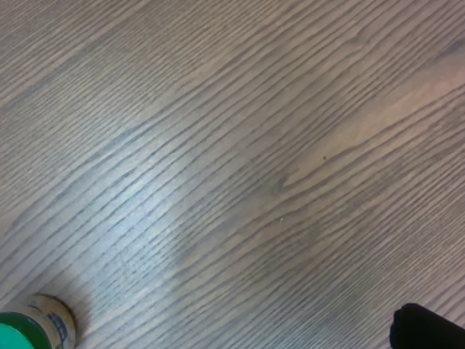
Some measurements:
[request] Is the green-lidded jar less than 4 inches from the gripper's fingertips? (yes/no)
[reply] No
